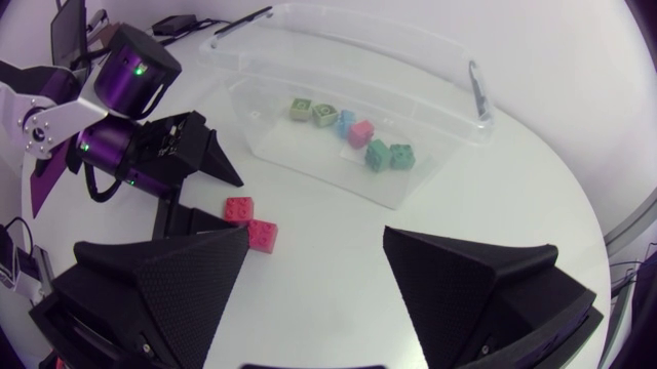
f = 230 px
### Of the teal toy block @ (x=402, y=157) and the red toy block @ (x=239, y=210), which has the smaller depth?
It looks like the teal toy block is nearer.

